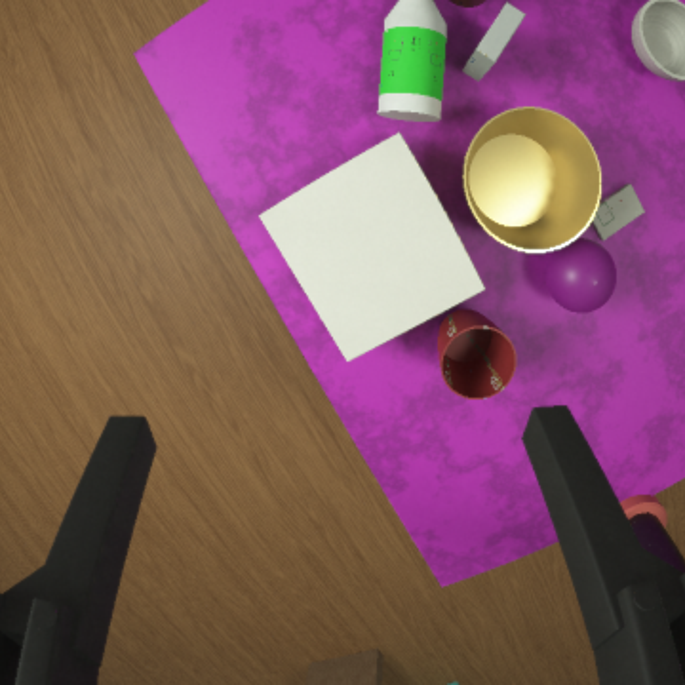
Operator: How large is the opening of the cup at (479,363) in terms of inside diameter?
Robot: 0.060 m
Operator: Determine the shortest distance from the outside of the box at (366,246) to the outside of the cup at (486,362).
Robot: 0.016 m
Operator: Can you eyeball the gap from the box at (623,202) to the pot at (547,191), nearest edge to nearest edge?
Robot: 0.031 m
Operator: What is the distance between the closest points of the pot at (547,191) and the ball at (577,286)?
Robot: 0.014 m
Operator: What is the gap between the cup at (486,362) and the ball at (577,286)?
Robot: 0.057 m
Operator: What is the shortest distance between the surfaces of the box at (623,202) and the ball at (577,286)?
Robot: 0.017 m
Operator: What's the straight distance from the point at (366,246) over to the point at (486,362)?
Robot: 0.161 m
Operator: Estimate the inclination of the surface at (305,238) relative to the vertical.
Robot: 90 deg
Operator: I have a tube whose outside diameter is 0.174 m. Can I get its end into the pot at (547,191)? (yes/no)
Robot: no
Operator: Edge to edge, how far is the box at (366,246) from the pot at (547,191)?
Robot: 0.019 m
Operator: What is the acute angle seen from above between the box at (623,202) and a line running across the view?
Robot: 36 deg
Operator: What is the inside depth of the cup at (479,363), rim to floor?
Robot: 0.072 m
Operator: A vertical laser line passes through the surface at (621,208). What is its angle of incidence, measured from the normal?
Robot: 0 deg
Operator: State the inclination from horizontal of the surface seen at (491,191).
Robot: 0 deg
